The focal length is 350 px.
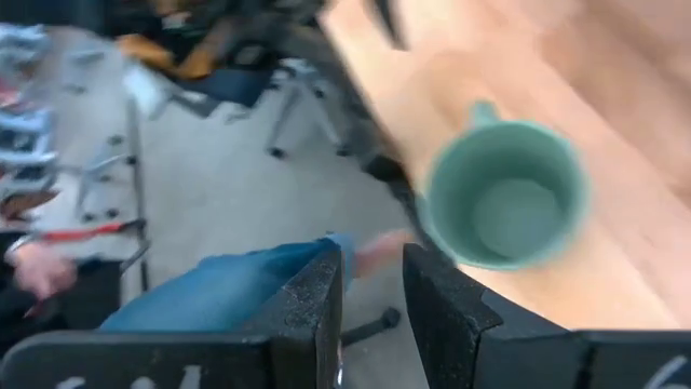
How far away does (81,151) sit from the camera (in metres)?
2.88

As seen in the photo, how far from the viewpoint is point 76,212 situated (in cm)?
241.0

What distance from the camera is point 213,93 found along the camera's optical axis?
3.444ft

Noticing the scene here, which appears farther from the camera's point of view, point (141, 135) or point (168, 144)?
point (141, 135)

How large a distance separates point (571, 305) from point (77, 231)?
2.39 m

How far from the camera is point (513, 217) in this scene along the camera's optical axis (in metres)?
0.27

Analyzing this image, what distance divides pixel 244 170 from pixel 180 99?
61.2cm

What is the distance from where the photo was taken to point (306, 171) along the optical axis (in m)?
1.46

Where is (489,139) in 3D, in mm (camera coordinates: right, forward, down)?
(91, 214, -36)

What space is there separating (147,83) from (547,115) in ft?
3.40

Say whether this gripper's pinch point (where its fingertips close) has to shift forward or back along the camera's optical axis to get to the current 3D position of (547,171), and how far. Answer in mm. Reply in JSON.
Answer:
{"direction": "forward", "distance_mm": 119}

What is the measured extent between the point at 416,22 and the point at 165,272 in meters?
1.89

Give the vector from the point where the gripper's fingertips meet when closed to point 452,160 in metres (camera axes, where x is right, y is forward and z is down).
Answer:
(0.060, 0.113, -0.043)

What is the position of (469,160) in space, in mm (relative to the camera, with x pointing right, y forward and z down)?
(85, 232, -25)

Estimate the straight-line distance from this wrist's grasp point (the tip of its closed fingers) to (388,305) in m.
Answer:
1.09

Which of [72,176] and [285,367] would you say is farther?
[72,176]

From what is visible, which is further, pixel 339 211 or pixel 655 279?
pixel 339 211

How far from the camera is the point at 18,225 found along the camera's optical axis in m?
2.09

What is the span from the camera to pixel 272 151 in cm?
154.4

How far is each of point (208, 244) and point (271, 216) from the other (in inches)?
16.70

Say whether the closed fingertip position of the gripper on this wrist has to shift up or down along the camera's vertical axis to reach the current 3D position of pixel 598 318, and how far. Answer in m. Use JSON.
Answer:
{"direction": "down", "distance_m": 0.060}

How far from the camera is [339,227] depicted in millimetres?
1305

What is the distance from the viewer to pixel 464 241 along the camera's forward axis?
24.1 cm

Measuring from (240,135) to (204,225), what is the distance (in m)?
0.49

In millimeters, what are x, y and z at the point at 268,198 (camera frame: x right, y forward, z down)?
(-324, 1545, -1)

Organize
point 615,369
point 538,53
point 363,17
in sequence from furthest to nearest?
point 363,17, point 538,53, point 615,369

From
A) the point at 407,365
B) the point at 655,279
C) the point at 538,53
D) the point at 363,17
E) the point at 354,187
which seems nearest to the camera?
the point at 655,279
